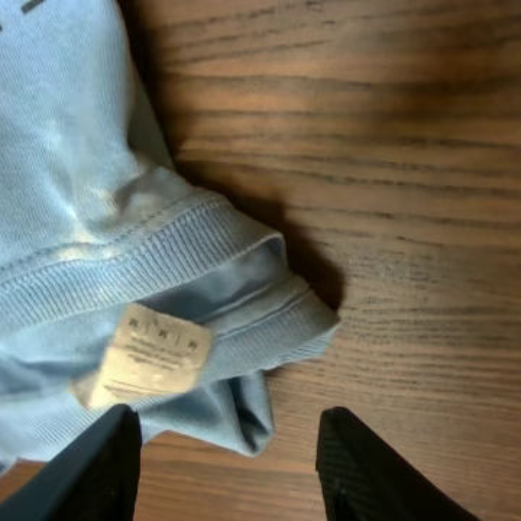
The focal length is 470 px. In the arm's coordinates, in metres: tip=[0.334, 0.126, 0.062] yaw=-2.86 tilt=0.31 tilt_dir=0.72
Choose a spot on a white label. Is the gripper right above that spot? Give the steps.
White label: pixel (159, 346)
Going straight down, the gripper lands at: (284, 271)
Gap right in the image ~ -0.035 m
Gap up in the image ~ -0.023 m
Image right, in the arm's axes = (cos(yaw), sin(yaw)) = (cos(-2.86), sin(-2.86)) = (-0.961, -0.278)
Image up, in the arm's axes = (-sin(yaw), cos(yaw)) = (0.278, -0.961)
Move = gap right * image right + gap up * image up = -0.035 * (-0.961, -0.278) + (-0.023) * (0.278, -0.961) = (0.027, 0.032) m
Goal = tip + move = (0.334, 0.126) + (0.027, 0.032) = (0.361, 0.158) m
Length of the move = sqrt(0.027**2 + 0.032**2) = 0.042 m
Lined up (within 0.02 m)? 0.042 >= 0.02, so no
